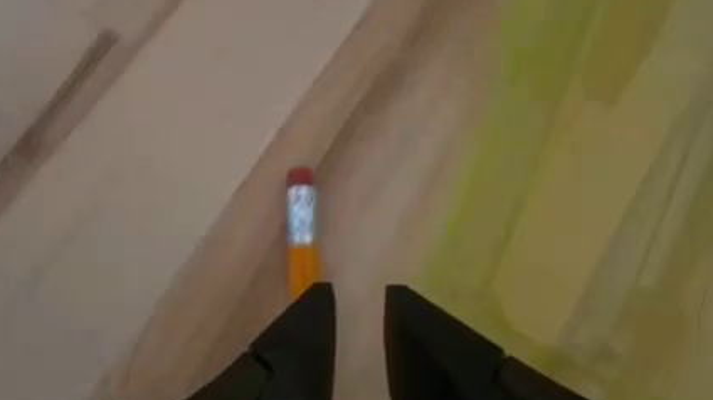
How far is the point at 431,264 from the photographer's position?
14.6 centimetres

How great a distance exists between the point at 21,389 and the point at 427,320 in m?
0.101

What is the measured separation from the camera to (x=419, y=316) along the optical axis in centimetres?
8.9

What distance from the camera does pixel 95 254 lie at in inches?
5.15

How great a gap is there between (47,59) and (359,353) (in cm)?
11.2

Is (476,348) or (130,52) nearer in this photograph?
(476,348)

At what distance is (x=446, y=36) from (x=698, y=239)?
0.304 feet

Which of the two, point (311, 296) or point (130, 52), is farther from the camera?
point (130, 52)

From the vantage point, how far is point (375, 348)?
0.139 meters

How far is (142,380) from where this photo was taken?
0.416 ft

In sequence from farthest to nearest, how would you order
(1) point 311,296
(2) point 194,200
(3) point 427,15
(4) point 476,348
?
(3) point 427,15
(2) point 194,200
(1) point 311,296
(4) point 476,348

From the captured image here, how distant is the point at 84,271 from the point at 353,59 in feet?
0.299

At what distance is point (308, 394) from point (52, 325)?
9.3cm

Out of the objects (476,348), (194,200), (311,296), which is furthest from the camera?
(194,200)

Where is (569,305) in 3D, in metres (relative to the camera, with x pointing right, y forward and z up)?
(0.057, 0.150, -0.029)

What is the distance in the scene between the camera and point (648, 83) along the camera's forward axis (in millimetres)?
170

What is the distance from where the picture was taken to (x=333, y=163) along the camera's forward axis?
147 mm

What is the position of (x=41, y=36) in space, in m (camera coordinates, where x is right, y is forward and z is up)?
(-0.084, 0.140, 0.044)

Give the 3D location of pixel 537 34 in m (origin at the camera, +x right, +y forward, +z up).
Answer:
(0.053, 0.167, 0.049)

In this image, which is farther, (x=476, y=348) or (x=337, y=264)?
(x=337, y=264)

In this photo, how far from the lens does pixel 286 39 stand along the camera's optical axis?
0.500 feet

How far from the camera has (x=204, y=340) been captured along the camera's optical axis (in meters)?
0.131

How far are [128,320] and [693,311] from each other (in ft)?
0.499
